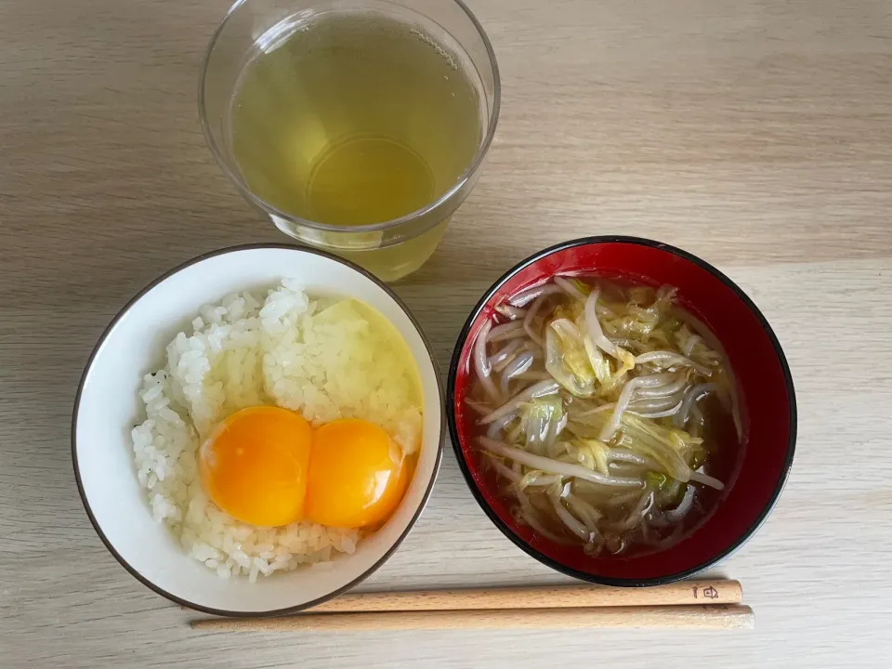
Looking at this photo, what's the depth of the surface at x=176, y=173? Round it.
38 cm
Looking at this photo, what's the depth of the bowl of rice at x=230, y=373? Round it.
34 cm
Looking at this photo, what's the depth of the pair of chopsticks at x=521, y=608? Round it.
35 cm
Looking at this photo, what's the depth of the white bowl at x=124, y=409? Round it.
34 cm
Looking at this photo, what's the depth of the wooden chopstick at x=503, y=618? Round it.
35 cm
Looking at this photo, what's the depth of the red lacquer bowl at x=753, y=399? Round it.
34 cm
